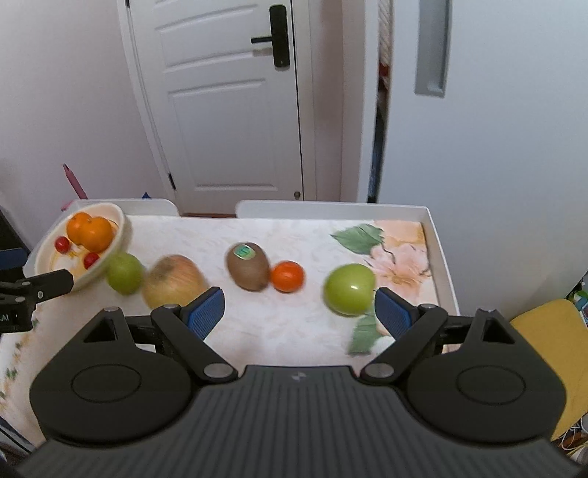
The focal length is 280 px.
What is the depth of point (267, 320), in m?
0.287
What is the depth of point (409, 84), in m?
0.309
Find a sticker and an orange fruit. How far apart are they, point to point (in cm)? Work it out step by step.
Sticker: pixel (241, 251), depth ≈ 31.4 cm
Orange fruit: pixel (286, 274), depth ≈ 29.8 cm
Offset in the image plane ≈ 5.8 cm
Depth offset = 31.4 - 29.8 = 1.6 cm
Total distance = sqrt(offset in the image plane^2 + depth offset^2) = sqrt(5.8^2 + 1.6^2) = 6.0 cm
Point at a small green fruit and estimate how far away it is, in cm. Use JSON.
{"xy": [125, 269], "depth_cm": 29.5}
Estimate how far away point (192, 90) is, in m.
1.095
